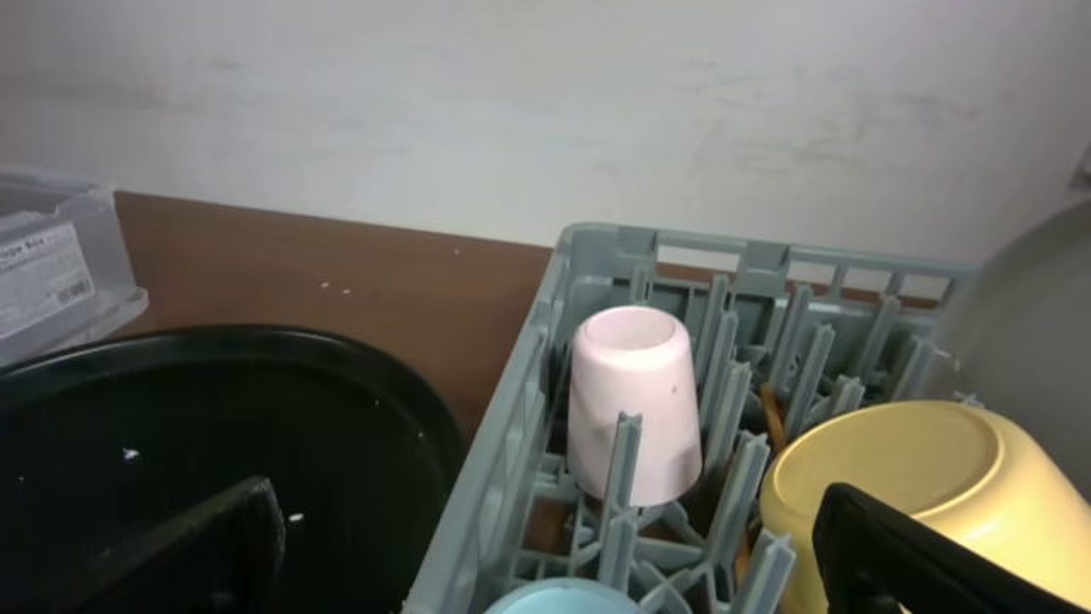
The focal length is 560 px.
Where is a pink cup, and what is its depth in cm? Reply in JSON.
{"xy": [631, 348], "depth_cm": 26.3}
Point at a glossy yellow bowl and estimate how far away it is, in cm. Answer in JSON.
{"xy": [933, 454], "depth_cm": 20.1}
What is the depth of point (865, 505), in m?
0.08
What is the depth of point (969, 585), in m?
0.06
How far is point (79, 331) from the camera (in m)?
0.43
